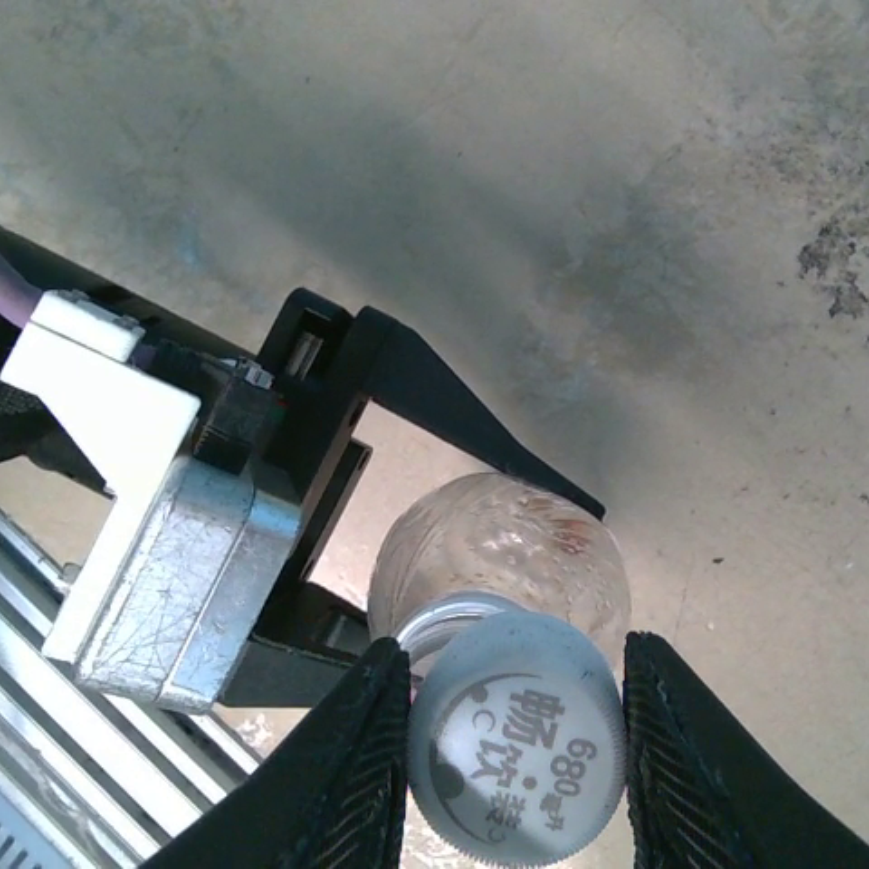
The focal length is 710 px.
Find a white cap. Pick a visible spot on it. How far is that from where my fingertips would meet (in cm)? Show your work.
Where the fingertips would meet: at (518, 672), depth ≈ 9.6 cm
White cap: at (516, 714), depth ≈ 8.9 cm
Ahead = object depth − fingertip depth = 8.9 − 9.6 = -0.7 cm
Right of the fingertips ≈ 0.0 cm
Down from the fingertips ≈ 0.3 cm
Straight-line distance = √(ahead² + right² + down²) = √((-0.7)² + 0.0² + 0.3²) = 0.8 cm
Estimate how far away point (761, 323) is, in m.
0.359
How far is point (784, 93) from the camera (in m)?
0.362
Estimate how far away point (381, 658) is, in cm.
8.3
